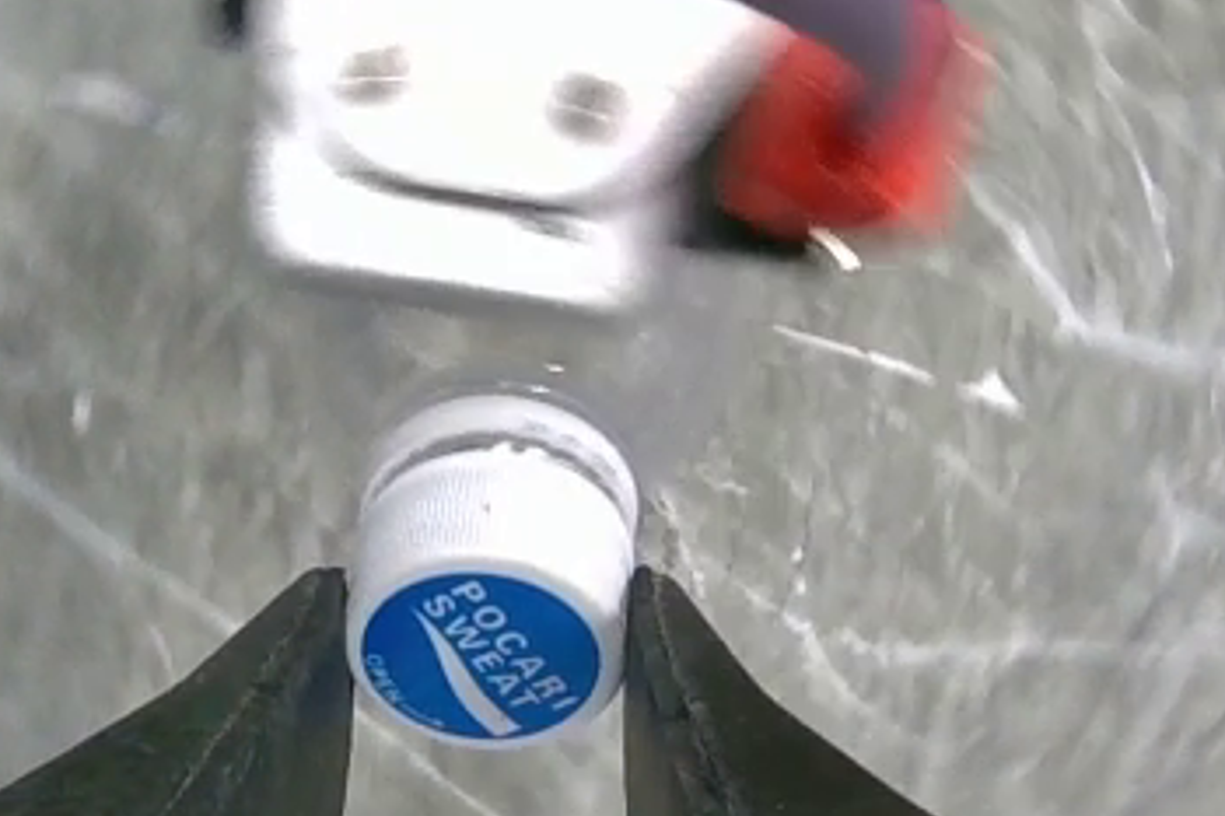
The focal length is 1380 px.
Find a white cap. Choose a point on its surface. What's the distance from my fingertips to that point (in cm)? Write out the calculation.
Where the fingertips would meet: pixel (483, 608), depth ≈ 14.9 cm
White cap: pixel (502, 499), depth ≈ 13.7 cm
Forward = object depth − fingertip depth = 13.7 − 14.9 = -1.2 cm
Right of the fingertips ≈ 0.2 cm
Down from the fingertips ≈ -1.2 cm
Total distance = √(forward² + right² + down²) = √((-1.2)² + 0.2² + (-1.2)²) = 1.7 cm
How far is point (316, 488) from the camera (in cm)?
40.6
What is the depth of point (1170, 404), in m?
0.491
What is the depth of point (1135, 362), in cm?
48.6
